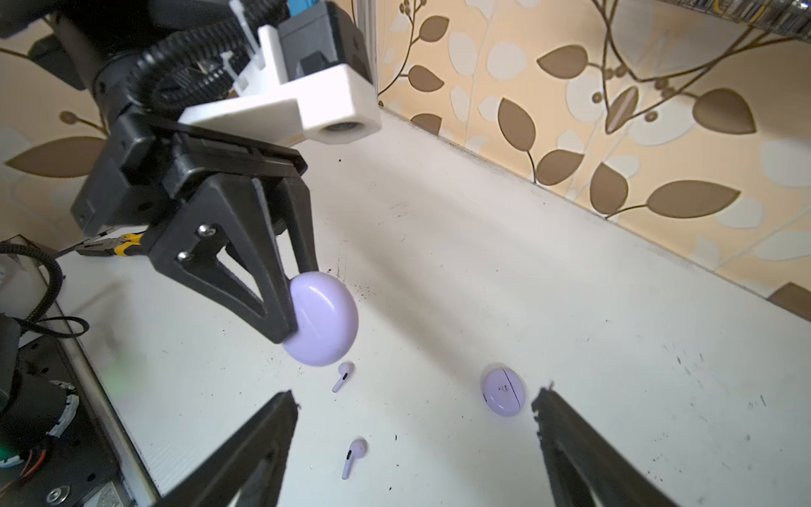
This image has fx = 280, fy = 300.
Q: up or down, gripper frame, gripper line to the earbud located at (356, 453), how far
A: 9.0in down.
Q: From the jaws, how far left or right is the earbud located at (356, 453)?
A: 2.4in left.
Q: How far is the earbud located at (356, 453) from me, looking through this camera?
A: 11.7in.
